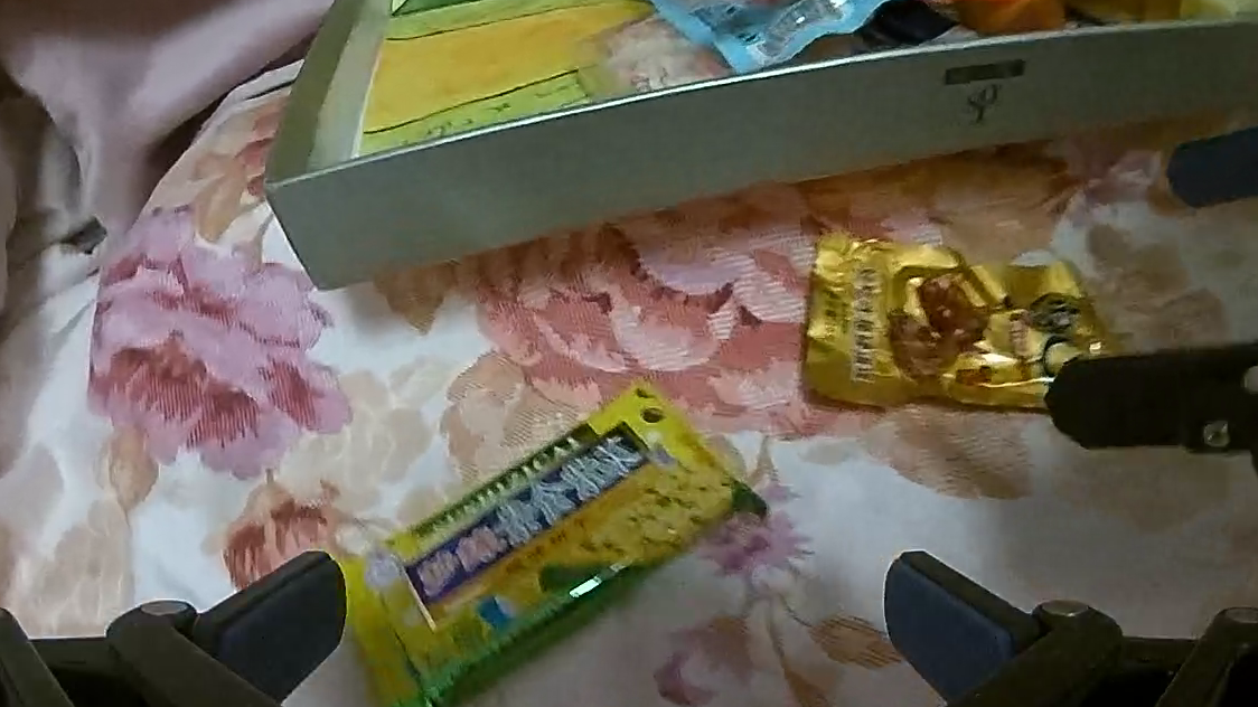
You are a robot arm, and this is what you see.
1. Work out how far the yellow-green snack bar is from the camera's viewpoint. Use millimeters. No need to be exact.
201 mm
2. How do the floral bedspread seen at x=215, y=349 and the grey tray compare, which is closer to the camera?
the grey tray
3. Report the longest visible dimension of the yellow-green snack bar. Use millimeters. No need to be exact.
106 mm
